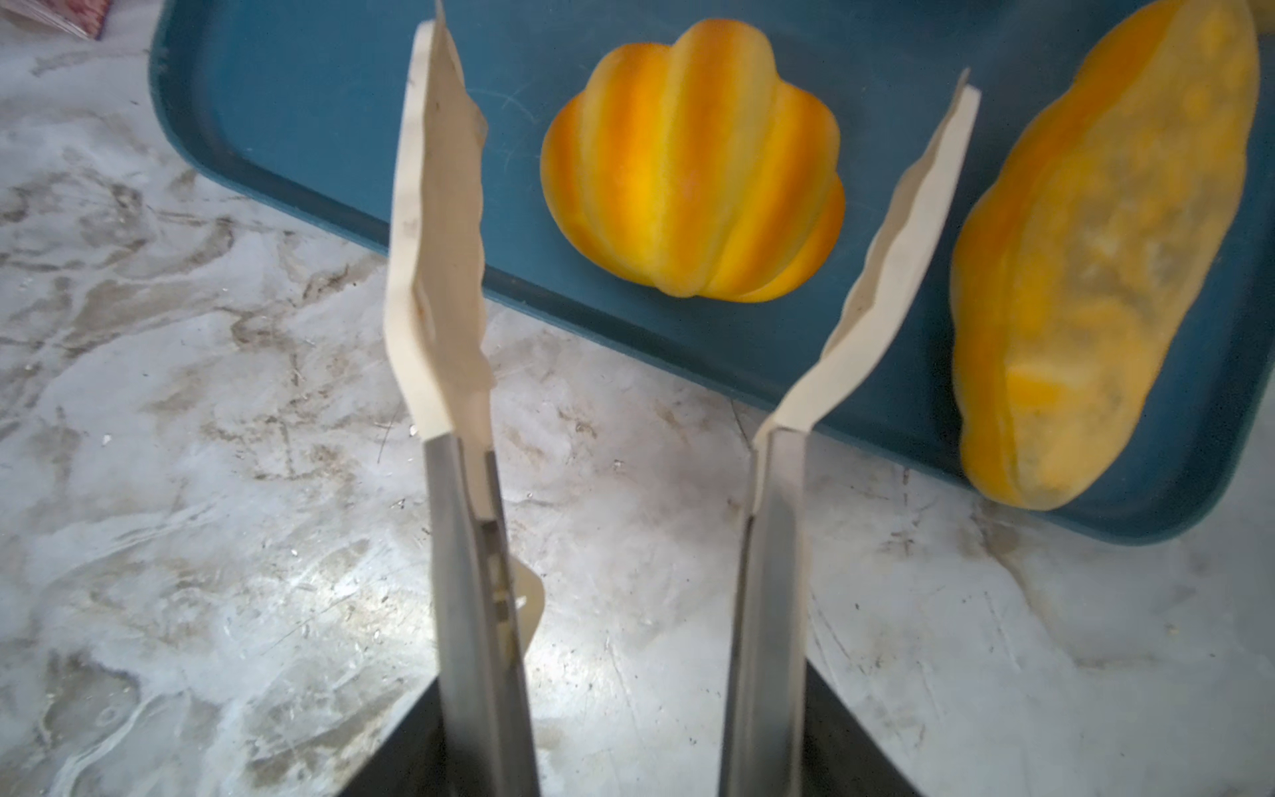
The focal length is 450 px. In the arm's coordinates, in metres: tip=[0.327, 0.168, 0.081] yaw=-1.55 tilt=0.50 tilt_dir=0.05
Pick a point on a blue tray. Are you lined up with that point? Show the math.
Blue tray: pixel (276, 81)
Spot straight below the gripper: (625, 551)
Error right in the picture ≈ -0.122 m
Error up in the picture ≈ 0.156 m
Picture right, in the arm's axes = (cos(yaw), sin(yaw)) = (cos(-1.55), sin(-1.55)) = (0.021, -1.000)
Picture up, in the arm's axes = (-sin(yaw), cos(yaw)) = (1.000, 0.021)
Move = error right × picture right + error up × picture up = -0.122 × (0.021, -1.000) + 0.156 × (1.000, 0.021) = (0.153, 0.125) m
Target = tip + move = (0.327, 0.168) + (0.153, 0.125) = (0.480, 0.293) m
Length of the move = √(0.153² + 0.125²) = 0.198 m
Lined up (within 0.02 m)? 0.198 ≥ 0.02, so no
